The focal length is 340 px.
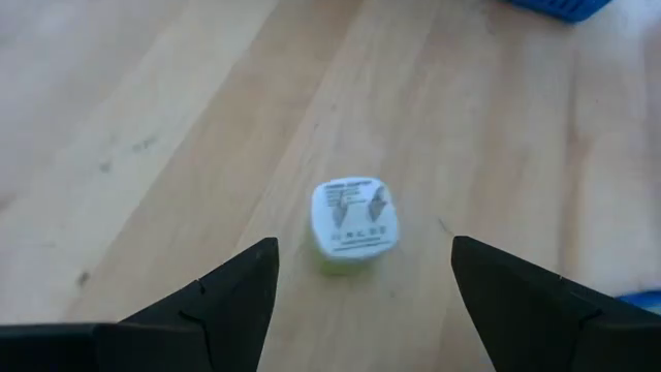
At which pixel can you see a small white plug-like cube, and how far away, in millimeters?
[354,224], 122 millimeters

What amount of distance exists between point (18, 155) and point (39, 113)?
0.079 feet

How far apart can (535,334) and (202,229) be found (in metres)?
0.130

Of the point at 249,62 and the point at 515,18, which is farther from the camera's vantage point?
the point at 515,18

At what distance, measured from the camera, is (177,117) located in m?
0.172

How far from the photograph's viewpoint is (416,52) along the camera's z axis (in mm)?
212

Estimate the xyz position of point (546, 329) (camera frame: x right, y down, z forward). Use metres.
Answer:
(0.042, 0.028, 0.066)

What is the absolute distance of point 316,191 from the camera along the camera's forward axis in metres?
0.128

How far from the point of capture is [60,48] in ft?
0.593

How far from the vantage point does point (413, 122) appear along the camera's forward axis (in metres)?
0.189

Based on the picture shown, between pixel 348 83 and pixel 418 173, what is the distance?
6.7 cm

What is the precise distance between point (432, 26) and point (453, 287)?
17.1 centimetres

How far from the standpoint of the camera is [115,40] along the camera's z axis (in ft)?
0.615

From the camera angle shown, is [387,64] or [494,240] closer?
[494,240]

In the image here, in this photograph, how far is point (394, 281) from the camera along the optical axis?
15.1cm

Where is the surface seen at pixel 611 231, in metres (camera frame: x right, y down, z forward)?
(0.148, 0.023, 0.175)

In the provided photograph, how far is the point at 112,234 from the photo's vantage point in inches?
5.69

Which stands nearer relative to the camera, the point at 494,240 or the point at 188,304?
the point at 188,304
